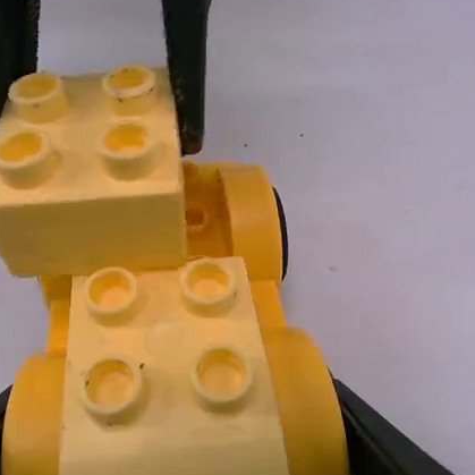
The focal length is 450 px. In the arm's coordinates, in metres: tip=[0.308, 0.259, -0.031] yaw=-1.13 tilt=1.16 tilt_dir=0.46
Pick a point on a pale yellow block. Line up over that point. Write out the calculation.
Pale yellow block: at (171, 416)
Going straight down, the gripper lands at: (182, 406)
Error right in the image ≈ 0.000 m
Error up in the image ≈ -0.012 m
Image right, in the arm's axes = (cos(yaw), sin(yaw)) = (cos(-1.13), sin(-1.13)) = (0.427, -0.904)
Image up, in the arm's axes = (-sin(yaw), cos(yaw)) = (0.904, 0.427)
Move = error right × image right + error up × image up = 0.000 × (0.427, -0.904) + (-0.012) × (0.904, 0.427) = (-0.011, -0.005) m
Target = tip + move = (0.308, 0.259) + (-0.011, -0.005) = (0.297, 0.254) m
Distance to move = √((-0.011)² + (-0.005)²) = 0.012 m
Already lined up (within 0.02 m)? 0.012 < 0.02, so yes
